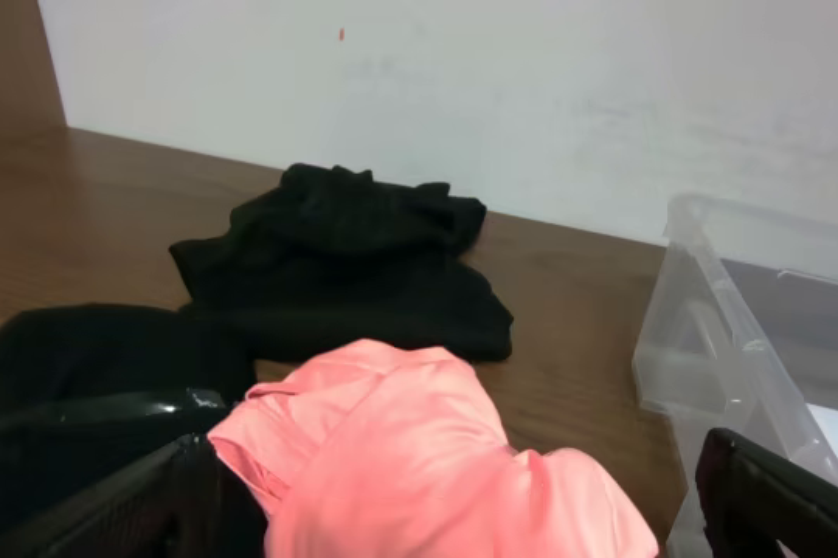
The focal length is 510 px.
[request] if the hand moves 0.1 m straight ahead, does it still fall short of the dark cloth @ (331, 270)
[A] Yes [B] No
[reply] A
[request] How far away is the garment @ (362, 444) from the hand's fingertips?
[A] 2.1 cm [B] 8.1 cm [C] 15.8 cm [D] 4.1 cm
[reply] C
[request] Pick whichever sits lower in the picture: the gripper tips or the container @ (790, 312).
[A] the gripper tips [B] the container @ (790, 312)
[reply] A
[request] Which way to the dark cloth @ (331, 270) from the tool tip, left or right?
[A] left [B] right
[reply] A
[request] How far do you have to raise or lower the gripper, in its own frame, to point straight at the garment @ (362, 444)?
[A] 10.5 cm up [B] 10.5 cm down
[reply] B
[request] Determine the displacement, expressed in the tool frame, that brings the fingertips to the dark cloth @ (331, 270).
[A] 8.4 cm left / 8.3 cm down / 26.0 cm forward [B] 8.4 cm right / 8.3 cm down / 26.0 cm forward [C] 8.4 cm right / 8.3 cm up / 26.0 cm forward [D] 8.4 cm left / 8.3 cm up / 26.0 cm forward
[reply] A
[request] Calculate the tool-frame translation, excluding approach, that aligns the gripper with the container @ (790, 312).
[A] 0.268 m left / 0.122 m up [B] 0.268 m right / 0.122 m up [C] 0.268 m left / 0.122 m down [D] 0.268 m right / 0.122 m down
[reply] D
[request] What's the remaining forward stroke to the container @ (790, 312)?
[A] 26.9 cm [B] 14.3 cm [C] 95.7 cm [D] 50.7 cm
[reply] A
